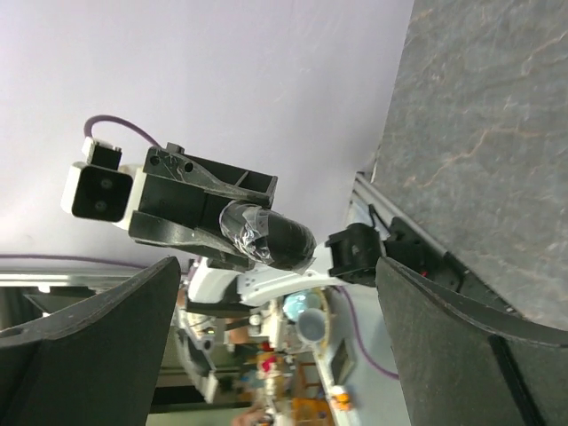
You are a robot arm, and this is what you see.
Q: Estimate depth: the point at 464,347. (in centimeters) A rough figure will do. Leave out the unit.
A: 8
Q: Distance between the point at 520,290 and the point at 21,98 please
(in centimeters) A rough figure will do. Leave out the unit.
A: 84
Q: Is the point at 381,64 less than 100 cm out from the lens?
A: yep
